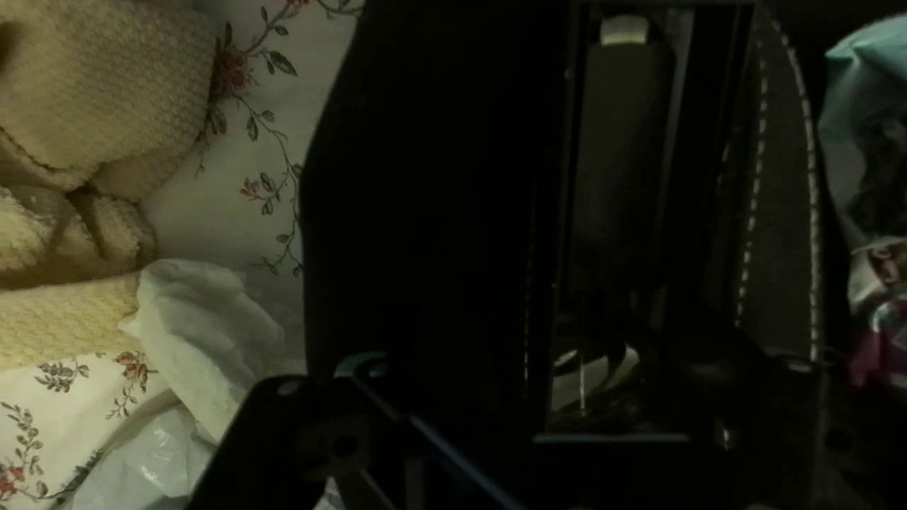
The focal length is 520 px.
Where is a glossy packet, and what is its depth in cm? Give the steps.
Pixel: (860, 141)
Edge pixels: (862, 27), (862, 245)
Size in pixels = 245 - 27 = 218 px
Actual size ~ 7.2 cm
Distance from the camera = focal length * actual size / size in pixels = 520 * 7.2 / 218 = 17.2 cm
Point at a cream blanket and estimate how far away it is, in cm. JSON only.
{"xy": [120, 93], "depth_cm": 21.6}
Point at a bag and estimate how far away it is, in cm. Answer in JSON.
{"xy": [418, 183], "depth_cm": 15.1}
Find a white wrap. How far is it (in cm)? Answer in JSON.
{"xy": [203, 319], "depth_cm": 22.1}
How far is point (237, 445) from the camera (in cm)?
9.3
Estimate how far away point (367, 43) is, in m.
0.127
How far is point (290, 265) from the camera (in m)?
0.279
